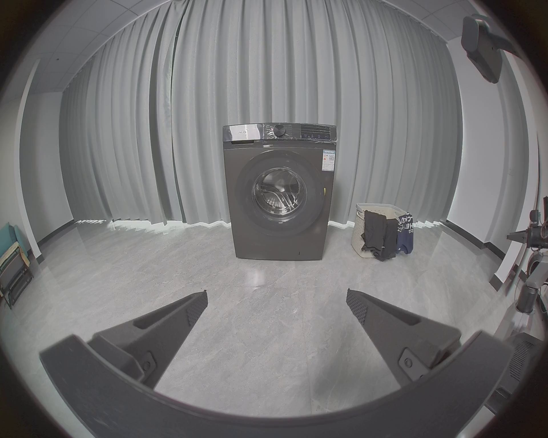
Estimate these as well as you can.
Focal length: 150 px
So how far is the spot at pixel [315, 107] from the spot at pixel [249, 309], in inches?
roughly 61 in
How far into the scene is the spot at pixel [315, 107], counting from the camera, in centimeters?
Close to 106 cm.
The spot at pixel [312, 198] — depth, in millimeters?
Somewhere near 766 mm.
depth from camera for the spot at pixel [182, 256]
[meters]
I'd say 1.01 m.
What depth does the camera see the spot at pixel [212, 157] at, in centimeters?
The depth is 126 cm.
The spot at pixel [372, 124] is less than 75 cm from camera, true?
no
